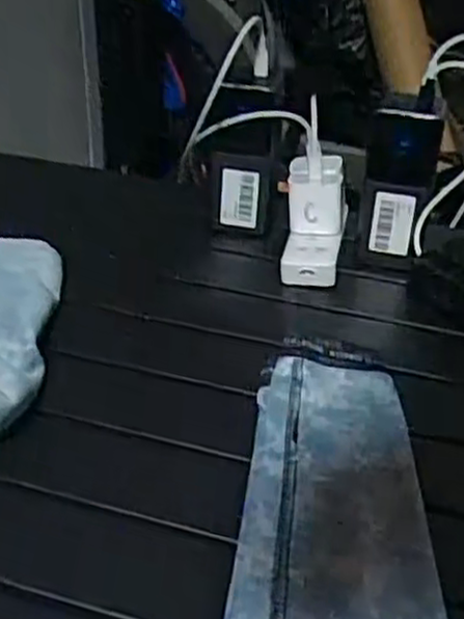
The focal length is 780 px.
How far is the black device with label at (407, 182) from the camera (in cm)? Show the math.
Opposite edges: (409, 109), (387, 256)
Real span ~ 11.2 cm
Apparent span = sqrt((409 - 387)**2 + (256 - 109)**2) = 149 px
Depth = focal length * real span / apparent span = 780 * 11.2 / 149 = 58.6 cm
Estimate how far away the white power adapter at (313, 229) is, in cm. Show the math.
Opposite edges: (322, 154), (309, 286)
Real span ~ 10.5 cm
Apparent span = sqrt((322 - 309)**2 + (286 - 154)**2) = 133 px
Depth = focal length * real span / apparent span = 780 * 10.5 / 133 = 61.6 cm
